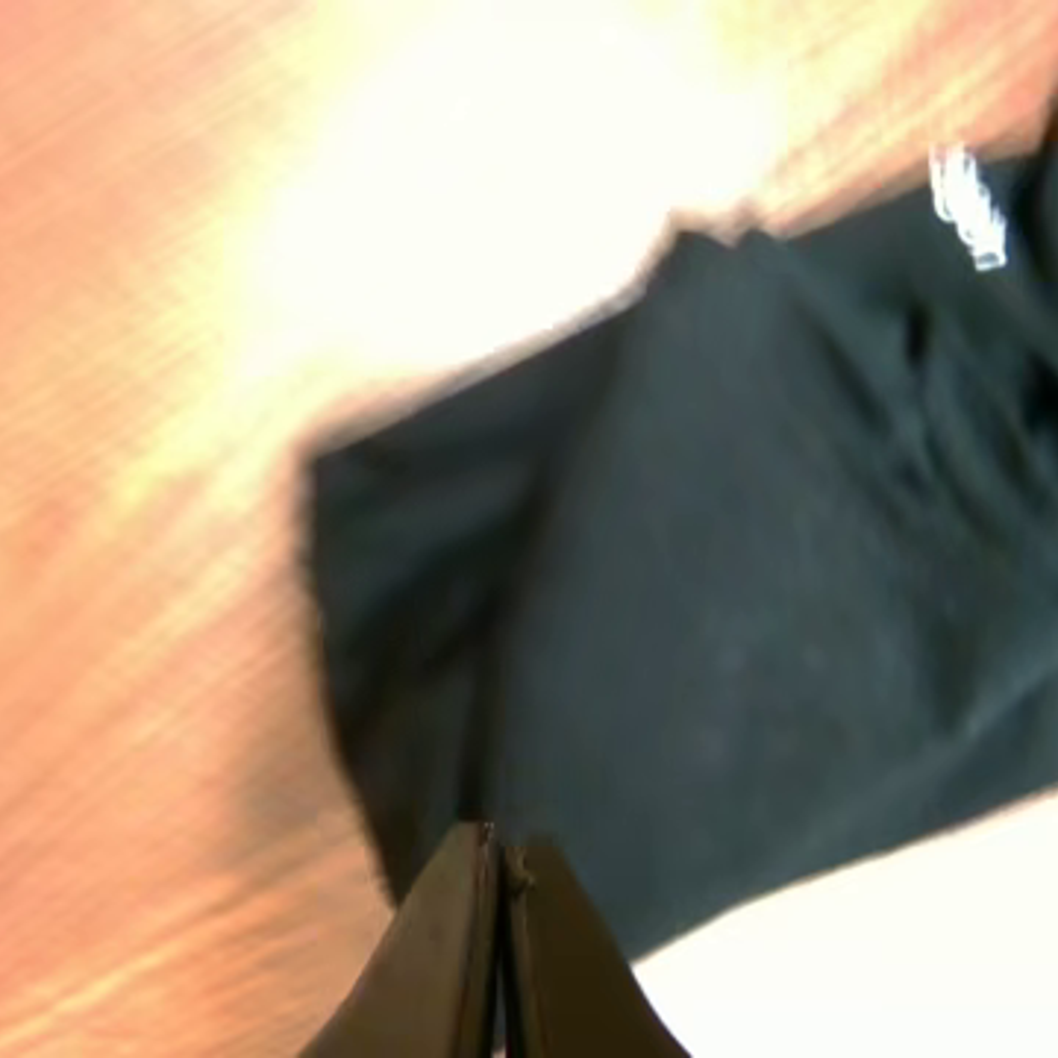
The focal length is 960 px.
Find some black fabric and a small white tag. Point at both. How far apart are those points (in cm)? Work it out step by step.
Black fabric: pixel (906, 518), depth ~ 27.5 cm
Small white tag: pixel (965, 204), depth ~ 27.3 cm
Offset across the image ~ 9.2 cm
Depth offset = 27.5 - 27.3 = 0.2 cm
Straight-line distance = sqrt(offset across the image**2 + depth offset**2) = sqrt(9.2**2 + 0.2**2) = 9.2 cm
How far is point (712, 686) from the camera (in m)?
0.277
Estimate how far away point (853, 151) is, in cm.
27.3
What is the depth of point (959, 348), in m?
0.271
